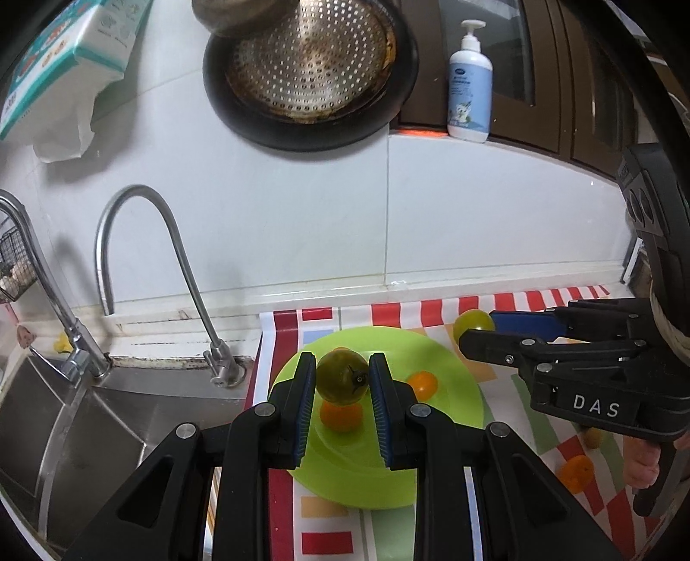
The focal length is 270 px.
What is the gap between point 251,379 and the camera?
298 mm

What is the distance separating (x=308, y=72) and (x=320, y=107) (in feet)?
0.127

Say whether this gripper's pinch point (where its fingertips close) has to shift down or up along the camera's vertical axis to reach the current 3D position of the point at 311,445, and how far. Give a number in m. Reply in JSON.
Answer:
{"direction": "down", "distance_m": 0.106}

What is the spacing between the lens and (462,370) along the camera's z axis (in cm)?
26.8

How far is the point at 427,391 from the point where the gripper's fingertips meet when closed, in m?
0.156

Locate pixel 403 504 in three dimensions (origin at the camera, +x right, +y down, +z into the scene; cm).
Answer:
(4.9, 16.9, 15.8)

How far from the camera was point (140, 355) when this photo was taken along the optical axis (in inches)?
12.87

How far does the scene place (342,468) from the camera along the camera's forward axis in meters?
0.198

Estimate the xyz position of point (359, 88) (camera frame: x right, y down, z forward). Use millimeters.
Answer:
(16, -191, 193)

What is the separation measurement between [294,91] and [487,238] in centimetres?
32.2

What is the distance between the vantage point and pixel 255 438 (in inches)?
2.51

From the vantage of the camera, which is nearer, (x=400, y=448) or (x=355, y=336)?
(x=400, y=448)

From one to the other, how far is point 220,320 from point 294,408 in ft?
1.066

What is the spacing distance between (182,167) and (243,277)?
0.171 meters

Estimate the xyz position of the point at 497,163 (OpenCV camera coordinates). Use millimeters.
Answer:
(210, -174, 281)

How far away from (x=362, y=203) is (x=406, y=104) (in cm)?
16.7

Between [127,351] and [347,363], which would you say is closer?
[347,363]

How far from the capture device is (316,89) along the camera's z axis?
7.51 inches

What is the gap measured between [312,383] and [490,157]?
13.61 inches

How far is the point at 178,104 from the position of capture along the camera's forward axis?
20.2 centimetres

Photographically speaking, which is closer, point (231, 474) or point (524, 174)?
point (231, 474)

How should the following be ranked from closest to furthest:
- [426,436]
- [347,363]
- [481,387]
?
[426,436] < [347,363] < [481,387]

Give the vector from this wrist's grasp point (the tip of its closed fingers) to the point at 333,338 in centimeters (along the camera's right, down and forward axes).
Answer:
(-1.0, 2.0, 19.2)

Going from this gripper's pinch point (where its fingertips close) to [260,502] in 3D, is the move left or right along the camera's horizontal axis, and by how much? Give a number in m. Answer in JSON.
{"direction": "left", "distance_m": 0.018}

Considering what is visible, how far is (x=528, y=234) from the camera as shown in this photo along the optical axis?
346 mm

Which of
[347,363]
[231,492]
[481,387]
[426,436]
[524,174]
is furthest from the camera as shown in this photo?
[524,174]

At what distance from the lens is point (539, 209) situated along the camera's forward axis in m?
0.322
